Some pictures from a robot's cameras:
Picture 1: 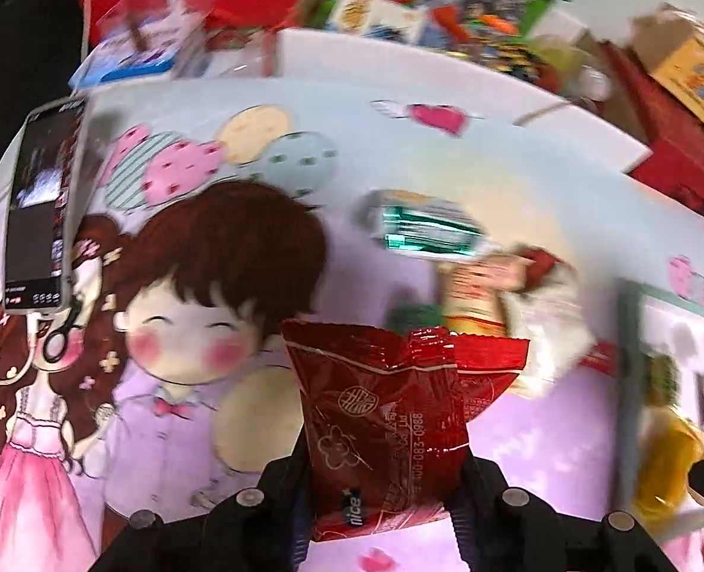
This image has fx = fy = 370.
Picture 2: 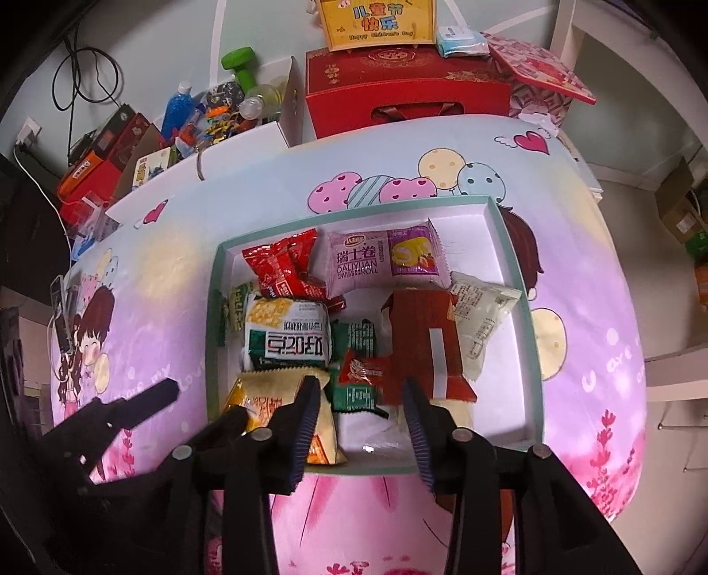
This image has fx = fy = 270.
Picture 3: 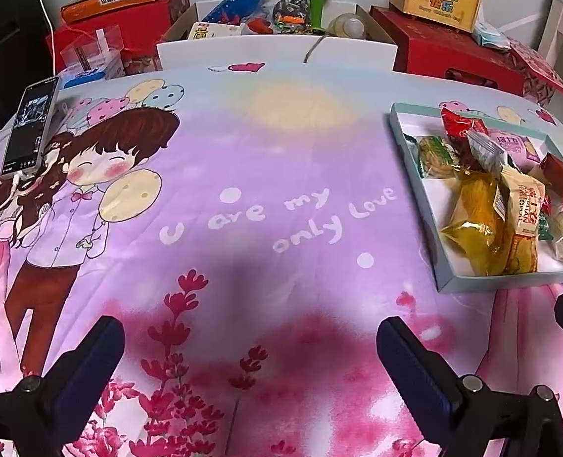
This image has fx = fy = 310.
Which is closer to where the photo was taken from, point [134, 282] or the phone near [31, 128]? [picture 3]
Point [134, 282].
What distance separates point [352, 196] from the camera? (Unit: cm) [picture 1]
25.1 cm.
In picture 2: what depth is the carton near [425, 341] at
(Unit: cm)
16.0 cm.
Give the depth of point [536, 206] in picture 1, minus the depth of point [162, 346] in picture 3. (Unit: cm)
8.6 cm.
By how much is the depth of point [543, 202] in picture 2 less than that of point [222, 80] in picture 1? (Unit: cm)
4.7 cm.
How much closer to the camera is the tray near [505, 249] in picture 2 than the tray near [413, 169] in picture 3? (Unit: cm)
5.8 cm.
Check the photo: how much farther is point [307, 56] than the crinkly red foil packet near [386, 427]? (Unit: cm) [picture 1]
20.2 cm.
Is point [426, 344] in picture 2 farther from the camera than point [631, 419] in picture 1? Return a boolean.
False
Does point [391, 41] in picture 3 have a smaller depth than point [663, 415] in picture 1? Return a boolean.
False
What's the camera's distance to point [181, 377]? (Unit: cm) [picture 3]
17.8 cm.
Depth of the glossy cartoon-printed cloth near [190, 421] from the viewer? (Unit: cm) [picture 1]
19.0 cm.
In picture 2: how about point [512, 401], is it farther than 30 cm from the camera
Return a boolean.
False
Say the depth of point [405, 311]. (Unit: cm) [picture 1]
22.9 cm.
